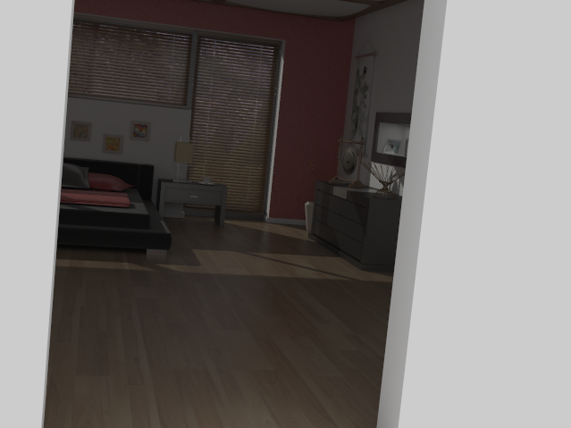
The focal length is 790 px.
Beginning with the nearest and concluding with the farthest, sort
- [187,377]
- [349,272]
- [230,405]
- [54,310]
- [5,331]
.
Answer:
[5,331]
[230,405]
[187,377]
[54,310]
[349,272]

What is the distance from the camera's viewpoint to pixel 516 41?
2719 mm

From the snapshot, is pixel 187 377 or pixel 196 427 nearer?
pixel 196 427

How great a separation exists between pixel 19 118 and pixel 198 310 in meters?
2.52

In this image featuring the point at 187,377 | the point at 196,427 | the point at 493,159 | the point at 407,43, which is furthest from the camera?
the point at 407,43

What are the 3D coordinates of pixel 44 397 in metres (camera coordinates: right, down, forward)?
(-0.77, 0.58, 2.57)

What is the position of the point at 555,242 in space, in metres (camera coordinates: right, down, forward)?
(0.99, 0.10, 2.86)

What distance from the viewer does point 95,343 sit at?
12.8 ft

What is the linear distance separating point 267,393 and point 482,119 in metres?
1.49

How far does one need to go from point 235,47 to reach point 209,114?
2.69 ft

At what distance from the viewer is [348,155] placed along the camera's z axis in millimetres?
7915

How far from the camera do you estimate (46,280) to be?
8.09 ft

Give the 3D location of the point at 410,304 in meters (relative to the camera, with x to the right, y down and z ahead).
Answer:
(0.44, 0.32, 2.77)

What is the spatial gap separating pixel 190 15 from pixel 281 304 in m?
4.65

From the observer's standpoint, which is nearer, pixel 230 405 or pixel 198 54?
pixel 230 405

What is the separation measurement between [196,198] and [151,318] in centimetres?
407

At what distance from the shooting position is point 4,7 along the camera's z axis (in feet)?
7.66

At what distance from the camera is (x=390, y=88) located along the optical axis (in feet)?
25.8

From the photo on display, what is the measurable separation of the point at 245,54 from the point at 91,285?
4.64 meters

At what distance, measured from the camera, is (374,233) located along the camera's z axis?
664cm

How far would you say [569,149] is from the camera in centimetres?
282

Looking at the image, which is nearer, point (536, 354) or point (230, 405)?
point (536, 354)

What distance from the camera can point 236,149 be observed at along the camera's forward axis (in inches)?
362
